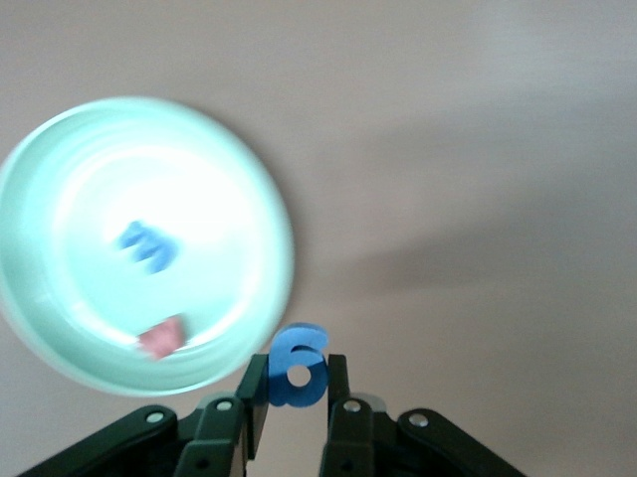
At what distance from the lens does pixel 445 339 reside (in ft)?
0.929

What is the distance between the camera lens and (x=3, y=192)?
0.834 ft

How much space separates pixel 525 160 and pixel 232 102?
20.1 cm

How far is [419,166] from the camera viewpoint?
0.261 meters

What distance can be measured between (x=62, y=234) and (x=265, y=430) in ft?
0.693

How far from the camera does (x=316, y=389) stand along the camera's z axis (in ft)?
0.475

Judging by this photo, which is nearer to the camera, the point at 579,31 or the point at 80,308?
the point at 579,31

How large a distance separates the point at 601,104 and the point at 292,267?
0.233 meters

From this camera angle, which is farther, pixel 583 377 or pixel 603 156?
pixel 583 377

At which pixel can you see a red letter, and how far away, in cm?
(162, 336), 28.2 cm

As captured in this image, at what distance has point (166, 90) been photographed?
0.849ft

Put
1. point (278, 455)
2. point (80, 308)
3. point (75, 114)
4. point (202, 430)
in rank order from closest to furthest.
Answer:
point (202, 430) < point (75, 114) < point (80, 308) < point (278, 455)

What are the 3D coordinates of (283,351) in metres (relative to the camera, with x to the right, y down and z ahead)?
(-0.014, 0.040, 0.141)

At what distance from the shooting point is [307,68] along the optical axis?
0.253 m

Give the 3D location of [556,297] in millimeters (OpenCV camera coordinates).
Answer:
(169, 39, 275)

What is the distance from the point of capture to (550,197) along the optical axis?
0.859 ft

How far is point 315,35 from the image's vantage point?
249mm

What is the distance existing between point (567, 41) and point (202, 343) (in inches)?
12.53
